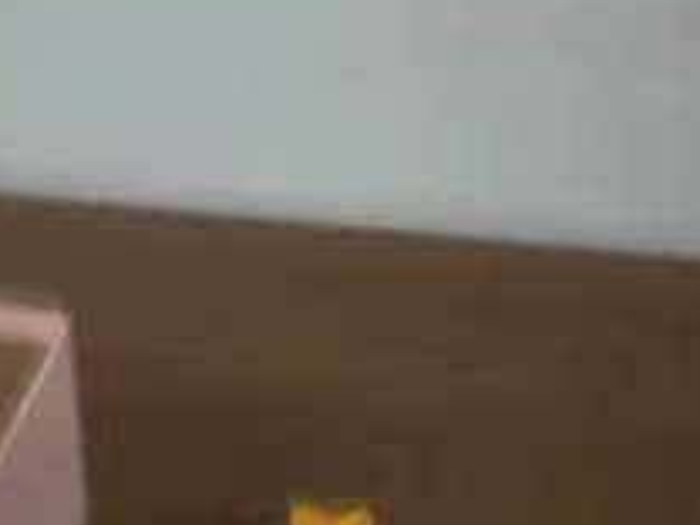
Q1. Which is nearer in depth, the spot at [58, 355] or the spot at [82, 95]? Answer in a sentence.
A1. The nearer to the camera, of the spot at [58, 355] and the spot at [82, 95], is the spot at [58, 355].

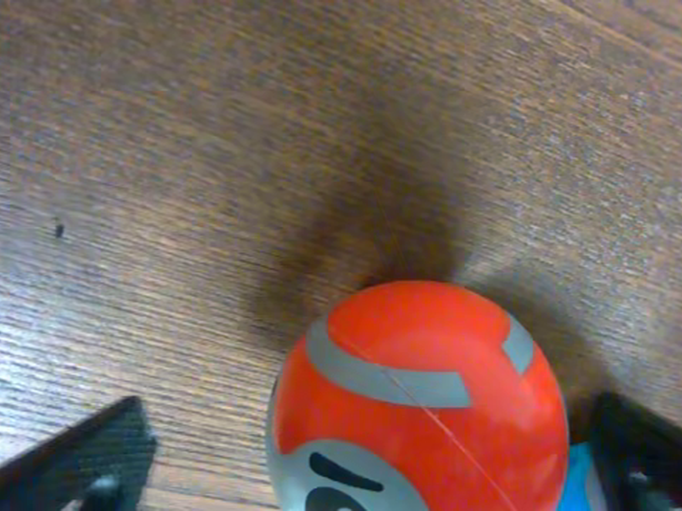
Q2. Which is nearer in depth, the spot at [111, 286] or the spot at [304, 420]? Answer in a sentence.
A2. The nearer to the camera, of the spot at [111, 286] and the spot at [304, 420], is the spot at [304, 420].

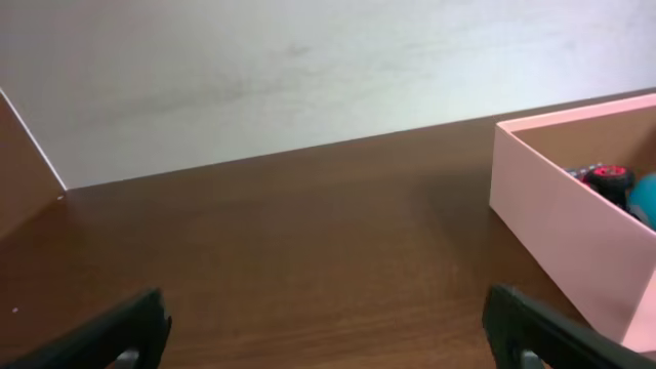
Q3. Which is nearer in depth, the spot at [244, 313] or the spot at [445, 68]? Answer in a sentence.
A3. The nearer to the camera, of the spot at [244, 313] and the spot at [445, 68], is the spot at [244, 313].

